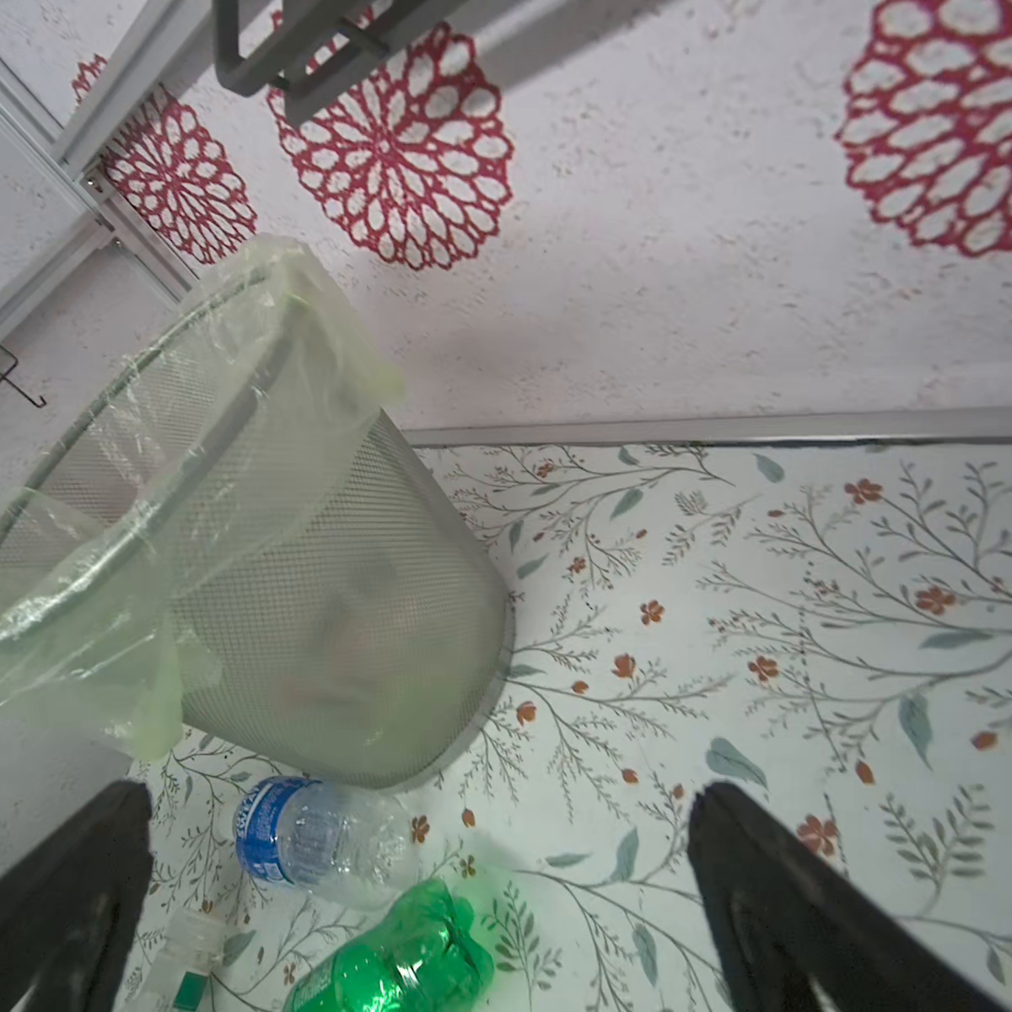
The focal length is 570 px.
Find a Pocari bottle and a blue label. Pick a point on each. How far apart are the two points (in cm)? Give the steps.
Pocari bottle: pixel (326, 837), depth ≈ 38.4 cm
Blue label: pixel (265, 803), depth ≈ 40.5 cm
Gap across the image ≈ 4.9 cm
Depth gap = 40.5 - 38.4 = 2.1 cm
Straight-line distance = √(gap across the image² + depth gap²) = √(4.9² + 2.1²) = 5.3 cm
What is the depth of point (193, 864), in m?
0.500
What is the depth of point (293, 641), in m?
0.300
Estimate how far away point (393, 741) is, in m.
0.387
